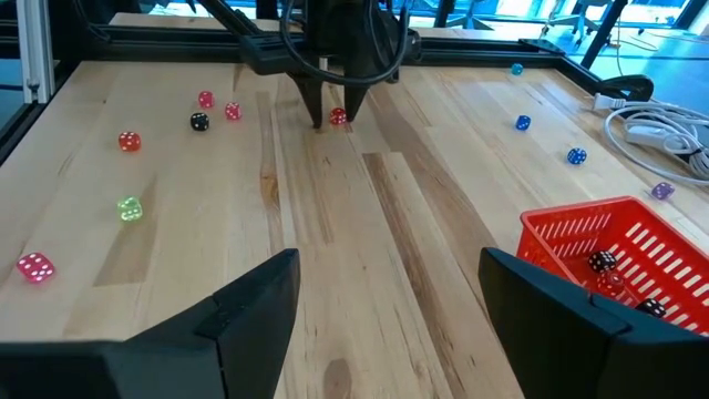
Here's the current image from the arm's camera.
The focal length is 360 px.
Prompt: What distance is the spot at pixel (x=64, y=229) from the camera at? Use inches. Leave out the unit.
Response: 10.2

Prompt: How far back from the lens is the spot at pixel (x=349, y=338)? Use inches. Leave out the unit.
Response: 8.9

Prompt: Report the depth value at the spot at pixel (x=451, y=73). Use inches. Leave out the unit.
Response: 21.9

Prompt: What is the distance between the camera and the spot at pixel (x=409, y=275)? Use inches. Leave out the unit.
Response: 10.6

Prompt: What is the depth value of the spot at pixel (x=102, y=125)? Use inches. Leave out the unit.
Response: 14.0

